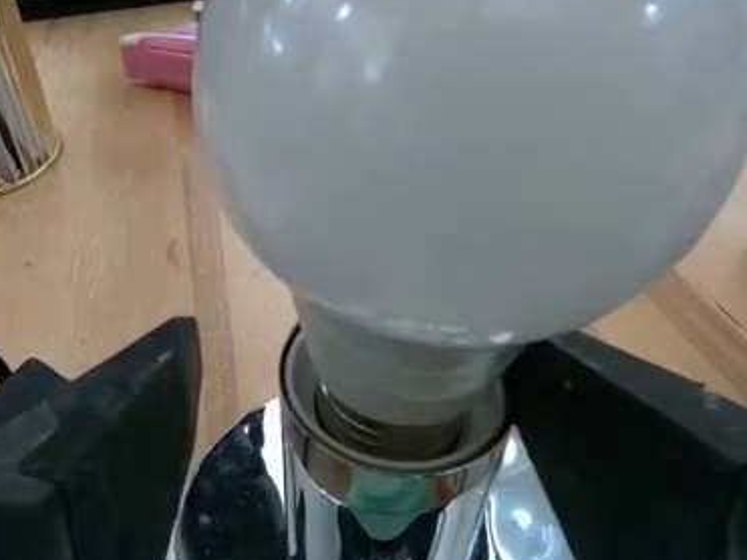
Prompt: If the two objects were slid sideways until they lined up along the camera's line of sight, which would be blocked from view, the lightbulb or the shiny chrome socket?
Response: the shiny chrome socket

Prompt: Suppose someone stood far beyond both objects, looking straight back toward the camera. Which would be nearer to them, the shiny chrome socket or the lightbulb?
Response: the shiny chrome socket

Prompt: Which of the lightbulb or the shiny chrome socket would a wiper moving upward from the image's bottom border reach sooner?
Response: the shiny chrome socket

